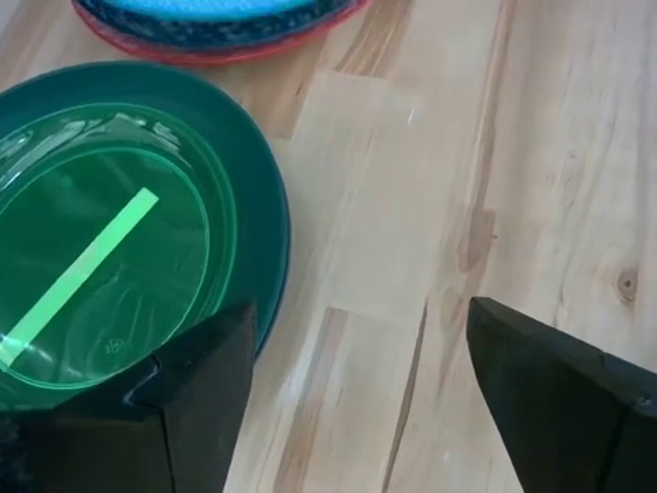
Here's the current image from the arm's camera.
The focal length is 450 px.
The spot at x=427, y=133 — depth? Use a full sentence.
Seen from the camera, the spot at x=427, y=133 lies at a depth of 23.0 cm.
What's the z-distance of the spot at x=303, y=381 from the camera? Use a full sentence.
The camera sees the spot at x=303, y=381 at a depth of 19.8 cm.
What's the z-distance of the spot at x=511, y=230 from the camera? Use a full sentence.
The estimated depth of the spot at x=511, y=230 from the camera is 20.8 cm.
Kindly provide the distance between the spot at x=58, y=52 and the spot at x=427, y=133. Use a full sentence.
The distance from the spot at x=58, y=52 to the spot at x=427, y=133 is 23.4 cm.
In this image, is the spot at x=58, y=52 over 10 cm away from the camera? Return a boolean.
True
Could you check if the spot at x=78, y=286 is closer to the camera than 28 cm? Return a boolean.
True
